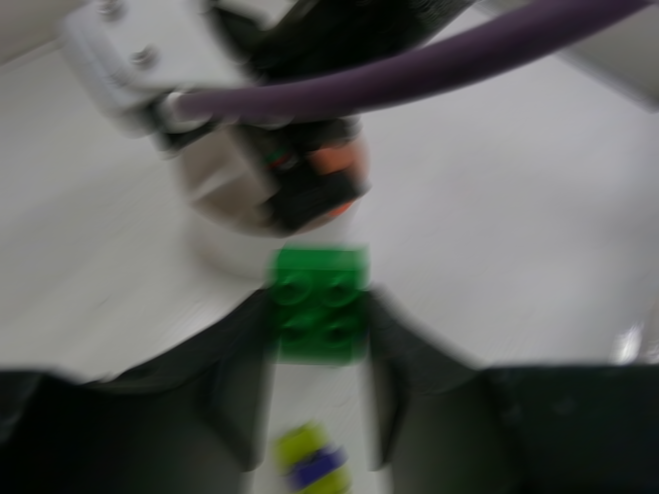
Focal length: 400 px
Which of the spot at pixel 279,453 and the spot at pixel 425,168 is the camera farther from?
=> the spot at pixel 425,168
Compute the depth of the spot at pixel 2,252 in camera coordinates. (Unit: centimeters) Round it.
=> 34cm
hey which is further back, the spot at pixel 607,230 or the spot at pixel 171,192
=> the spot at pixel 607,230
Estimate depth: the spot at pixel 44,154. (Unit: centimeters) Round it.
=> 38cm
